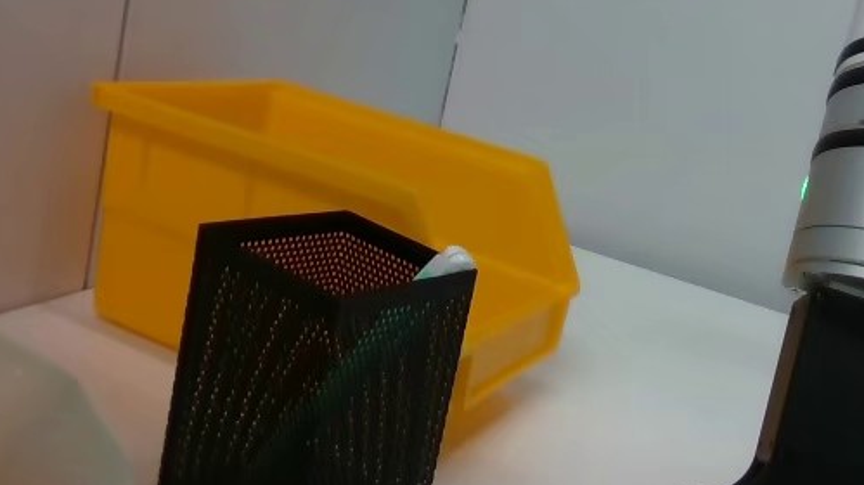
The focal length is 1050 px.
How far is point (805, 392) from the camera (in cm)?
30.1
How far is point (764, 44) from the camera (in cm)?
84.0
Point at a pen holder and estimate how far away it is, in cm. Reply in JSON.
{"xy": [319, 355], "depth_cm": 33.2}
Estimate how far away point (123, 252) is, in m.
0.524
